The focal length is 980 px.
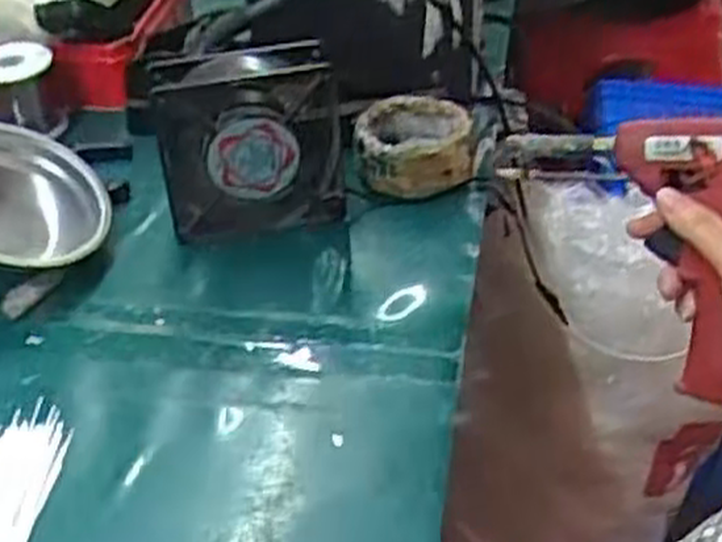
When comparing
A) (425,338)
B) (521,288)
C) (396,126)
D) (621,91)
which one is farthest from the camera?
(621,91)

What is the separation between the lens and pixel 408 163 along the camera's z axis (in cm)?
71.2

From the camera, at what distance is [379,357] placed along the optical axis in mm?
588

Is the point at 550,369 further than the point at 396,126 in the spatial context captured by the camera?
Yes

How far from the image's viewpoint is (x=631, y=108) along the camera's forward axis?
1.444 meters

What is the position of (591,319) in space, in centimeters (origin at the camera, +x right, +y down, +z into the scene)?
(19.9, 4.1, 85.0)

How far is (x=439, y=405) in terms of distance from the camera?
0.547m

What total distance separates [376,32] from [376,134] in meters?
0.094

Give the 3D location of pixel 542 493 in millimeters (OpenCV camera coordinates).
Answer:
(171, 210, 927)

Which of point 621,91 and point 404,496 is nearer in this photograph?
point 404,496

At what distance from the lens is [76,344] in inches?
23.70

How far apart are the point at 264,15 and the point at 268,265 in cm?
23.2

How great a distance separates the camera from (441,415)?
544mm

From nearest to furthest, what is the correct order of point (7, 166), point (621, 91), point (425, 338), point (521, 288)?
point (425, 338)
point (7, 166)
point (521, 288)
point (621, 91)

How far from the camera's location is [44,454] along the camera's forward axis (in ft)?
1.732

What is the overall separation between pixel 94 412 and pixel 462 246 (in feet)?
0.879

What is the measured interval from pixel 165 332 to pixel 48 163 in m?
0.164

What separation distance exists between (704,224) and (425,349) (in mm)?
178

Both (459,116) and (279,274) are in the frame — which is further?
(459,116)

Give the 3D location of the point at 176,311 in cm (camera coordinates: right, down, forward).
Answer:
(-11.7, 2.6, 62.7)

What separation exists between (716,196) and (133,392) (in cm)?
34.1

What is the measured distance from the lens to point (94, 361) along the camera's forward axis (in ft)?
1.922

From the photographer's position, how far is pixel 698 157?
20.30 inches
